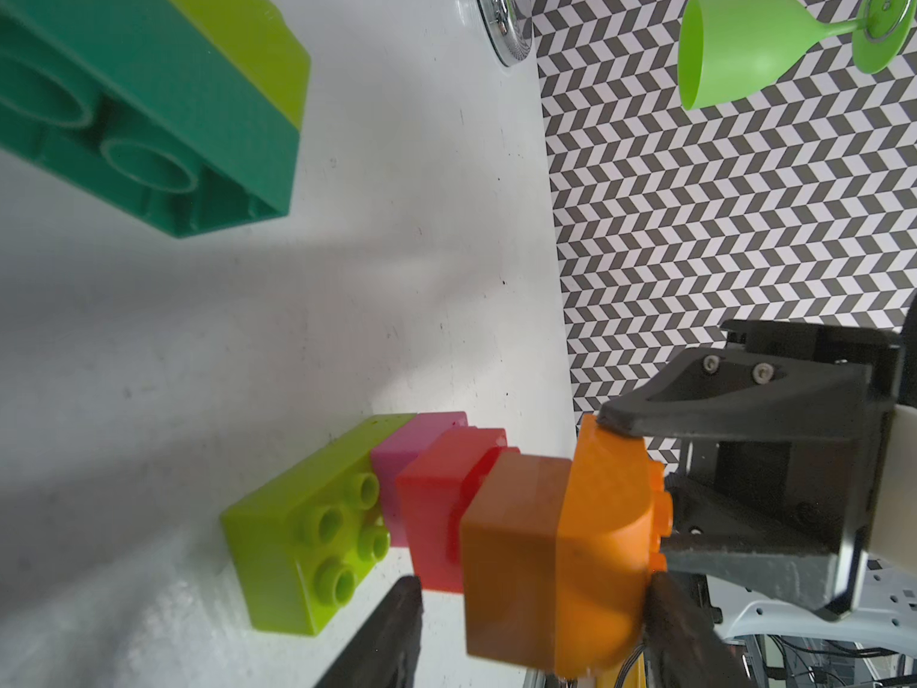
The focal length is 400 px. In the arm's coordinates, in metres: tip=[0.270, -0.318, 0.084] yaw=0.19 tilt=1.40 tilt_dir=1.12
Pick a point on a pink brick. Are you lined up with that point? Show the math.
Pink brick: at (412, 438)
Spot straight below the gripper: (356, 580)
Gap right in the image ~ 0.007 m
Gap up in the image ~ 0.036 m
Image right, in the arm's axes = (cos(yaw), sin(yaw)) = (cos(0.19), sin(0.19)) = (0.982, 0.189)
Image up, in the arm's axes = (-sin(yaw), cos(yaw)) = (-0.189, 0.982)
Move = gap right * image right + gap up * image up = 0.007 * (0.982, 0.189) + 0.036 * (-0.189, 0.982) = (0.000, 0.037) m
Target = tip + move = (0.270, -0.318) + (0.000, 0.037) = (0.270, -0.281) m
Distance to move = sqrt(0.000**2 + 0.037**2) = 0.037 m
Lined up (within 0.02 m)? 0.037 >= 0.02, so no
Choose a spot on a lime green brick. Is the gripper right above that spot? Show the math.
Lime green brick: at (307, 539)
Spot straight below the gripper: (356, 580)
Gap right in the image ~ -0.017 m
Gap up in the image ~ 0.008 m
Image right, in the arm's axes = (cos(yaw), sin(yaw)) = (cos(0.19), sin(0.19)) = (0.982, 0.189)
Image up, in the arm's axes = (-sin(yaw), cos(yaw)) = (-0.189, 0.982)
Move = gap right * image right + gap up * image up = -0.017 * (0.982, 0.189) + 0.008 * (-0.189, 0.982) = (-0.018, 0.005) m
Target = tip + move = (0.270, -0.318) + (-0.018, 0.005) = (0.252, -0.313) m
Distance to move = sqrt((-0.018)**2 + 0.005**2) = 0.019 m
Lined up (within 0.02 m)? 0.019 < 0.02, so yes
